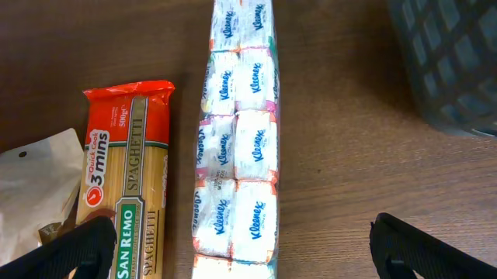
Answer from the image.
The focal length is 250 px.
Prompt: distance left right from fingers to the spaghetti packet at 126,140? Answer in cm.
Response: The left/right gap between the gripper fingers and the spaghetti packet at 126,140 measures 11.6 centimeters left.

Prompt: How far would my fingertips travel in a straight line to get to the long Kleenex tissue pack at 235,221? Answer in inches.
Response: The long Kleenex tissue pack at 235,221 sits 3.2 inches from the gripper's fingertips.

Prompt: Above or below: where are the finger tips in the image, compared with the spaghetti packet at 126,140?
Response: In the image, the finger tips are below the spaghetti packet at 126,140.

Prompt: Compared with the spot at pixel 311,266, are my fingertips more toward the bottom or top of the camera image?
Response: The fingertips are nearer the top of the camera image than the spot at pixel 311,266.

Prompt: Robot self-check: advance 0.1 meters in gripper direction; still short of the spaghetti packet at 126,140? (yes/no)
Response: Yes.

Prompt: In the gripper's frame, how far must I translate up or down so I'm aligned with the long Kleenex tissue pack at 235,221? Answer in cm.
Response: In the gripper frame, the vertical correction needed to align with the long Kleenex tissue pack at 235,221 is 5.3 centimeters down.

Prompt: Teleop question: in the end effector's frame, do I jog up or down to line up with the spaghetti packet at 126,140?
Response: To aim directly at the spaghetti packet at 126,140, the end effector must shift, in its own frame, down.

